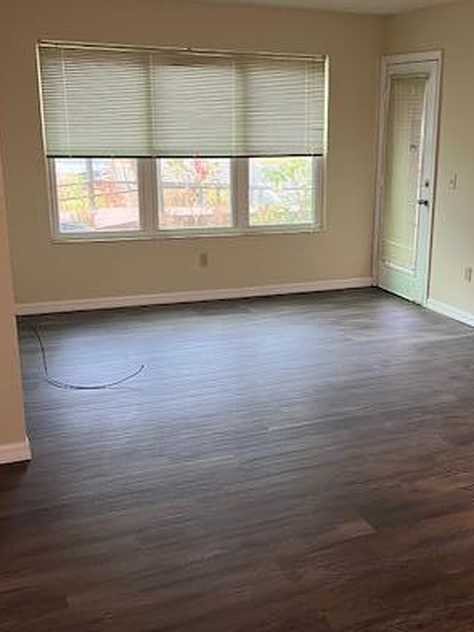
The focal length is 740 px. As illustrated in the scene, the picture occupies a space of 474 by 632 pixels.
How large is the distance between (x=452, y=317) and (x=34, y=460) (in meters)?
3.67

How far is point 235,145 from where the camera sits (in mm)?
6369

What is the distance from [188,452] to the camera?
3616 mm

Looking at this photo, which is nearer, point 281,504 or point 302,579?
point 302,579

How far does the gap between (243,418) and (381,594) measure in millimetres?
1591

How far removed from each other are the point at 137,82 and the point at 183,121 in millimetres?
473

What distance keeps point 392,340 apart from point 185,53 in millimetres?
2871

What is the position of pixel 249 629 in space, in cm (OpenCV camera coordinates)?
(4, 101, 238)

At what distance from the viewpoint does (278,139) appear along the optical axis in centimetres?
649

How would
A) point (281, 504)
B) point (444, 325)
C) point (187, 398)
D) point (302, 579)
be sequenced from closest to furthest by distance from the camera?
point (302, 579), point (281, 504), point (187, 398), point (444, 325)

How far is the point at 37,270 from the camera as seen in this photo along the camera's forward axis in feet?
20.0

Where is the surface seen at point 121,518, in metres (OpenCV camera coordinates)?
(-0.47, 0.83, 3.05)

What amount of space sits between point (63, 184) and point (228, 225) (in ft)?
4.72

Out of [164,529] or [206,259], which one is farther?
[206,259]

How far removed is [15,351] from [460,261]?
12.2ft

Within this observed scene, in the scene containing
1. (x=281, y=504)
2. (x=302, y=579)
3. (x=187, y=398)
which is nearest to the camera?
(x=302, y=579)

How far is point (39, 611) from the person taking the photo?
2494 millimetres

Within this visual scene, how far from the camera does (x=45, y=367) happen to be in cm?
485

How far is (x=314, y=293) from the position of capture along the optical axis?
22.4ft

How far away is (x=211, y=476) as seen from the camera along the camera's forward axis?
3.37m

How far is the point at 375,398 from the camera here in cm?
427

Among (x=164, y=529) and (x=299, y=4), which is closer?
(x=164, y=529)

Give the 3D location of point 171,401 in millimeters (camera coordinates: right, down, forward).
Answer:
(-373, 487, 4254)
